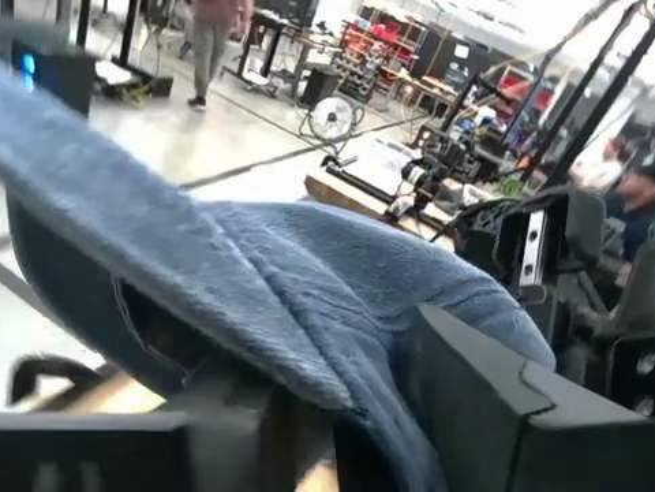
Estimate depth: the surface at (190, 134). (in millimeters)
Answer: ~3925 millimeters
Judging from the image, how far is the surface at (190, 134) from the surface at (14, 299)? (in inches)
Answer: ~98.6 inches
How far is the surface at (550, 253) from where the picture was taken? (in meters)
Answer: ~0.238 meters
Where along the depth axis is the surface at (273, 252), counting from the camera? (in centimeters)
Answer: ~8.7 centimeters
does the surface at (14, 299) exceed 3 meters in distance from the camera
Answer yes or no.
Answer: no
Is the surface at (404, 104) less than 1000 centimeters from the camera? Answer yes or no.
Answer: yes
